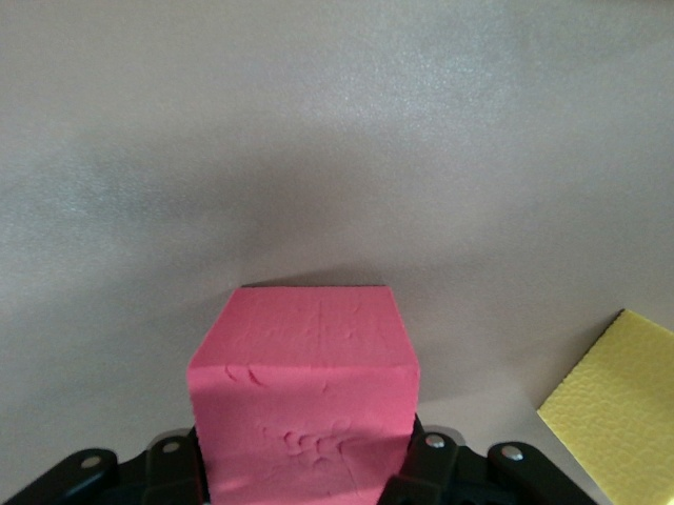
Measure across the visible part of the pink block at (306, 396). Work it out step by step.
True size ≈ 6.0 cm
Edge pixels: (191, 396), (417, 396)
Size in the image = 417 - 191 = 226 px
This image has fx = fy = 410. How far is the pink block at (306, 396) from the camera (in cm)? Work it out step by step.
Depth = focal length × true size / size in the image = 410 × 6.0 / 226 = 10.9 cm
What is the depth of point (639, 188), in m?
0.16
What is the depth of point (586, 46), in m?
0.14
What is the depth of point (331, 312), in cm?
14.0
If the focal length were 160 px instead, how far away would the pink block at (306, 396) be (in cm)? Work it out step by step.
Depth = focal length × true size / size in the image = 160 × 6.0 / 226 = 4.2 cm
